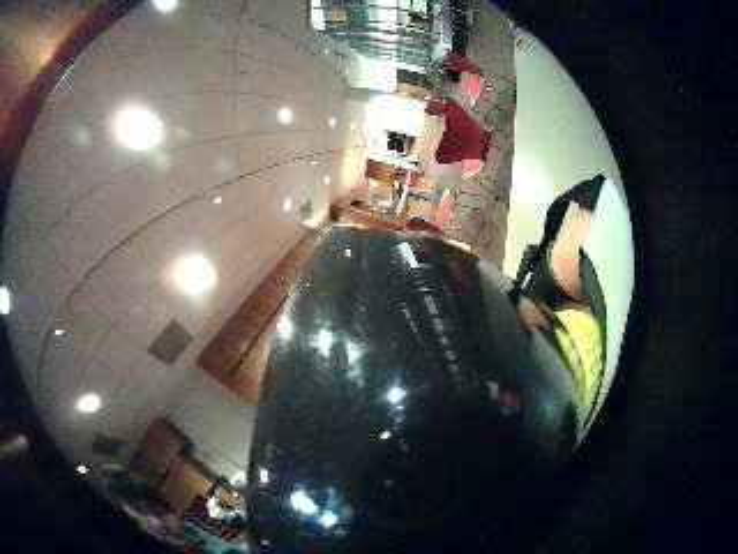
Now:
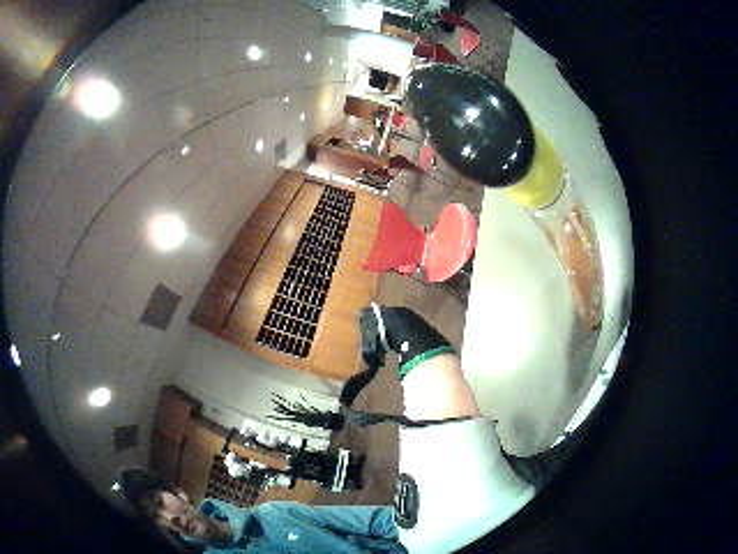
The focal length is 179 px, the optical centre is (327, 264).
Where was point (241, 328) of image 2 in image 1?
[248, 379]
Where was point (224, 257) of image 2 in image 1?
[242, 307]
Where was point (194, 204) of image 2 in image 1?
[219, 253]
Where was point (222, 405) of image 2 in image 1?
[215, 450]
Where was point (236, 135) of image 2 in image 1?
[265, 192]
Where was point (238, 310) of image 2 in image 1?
[249, 361]
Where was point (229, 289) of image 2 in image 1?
[242, 339]
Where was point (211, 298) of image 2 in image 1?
[222, 345]
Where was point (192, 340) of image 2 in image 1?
[196, 382]
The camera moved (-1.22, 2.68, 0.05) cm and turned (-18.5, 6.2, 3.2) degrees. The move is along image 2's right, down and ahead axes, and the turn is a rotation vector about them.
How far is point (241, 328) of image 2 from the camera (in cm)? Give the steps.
Match in image 1: (248, 379)
Lens distortion: too large to triangulate
Estimated depth: about 264.1 cm
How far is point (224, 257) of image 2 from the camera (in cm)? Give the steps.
Match in image 1: (242, 307)
Lens distortion: too large to triangulate
Estimated depth: about 313.1 cm
